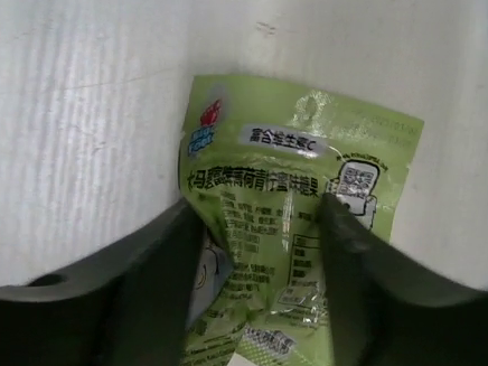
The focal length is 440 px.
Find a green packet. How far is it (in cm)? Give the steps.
Location: (270, 144)
Edges: (249, 360), (311, 88)
Span in pixels = √((311 - 249)² + (360 - 88)²) = 279 px
Actual span ≈ 9.1 cm
Depth = focal length · actual span / span in pixels = 440 · 9.1 / 279 = 14.4 cm
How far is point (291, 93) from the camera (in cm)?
13.7
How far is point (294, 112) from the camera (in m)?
0.137
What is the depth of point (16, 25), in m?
0.133
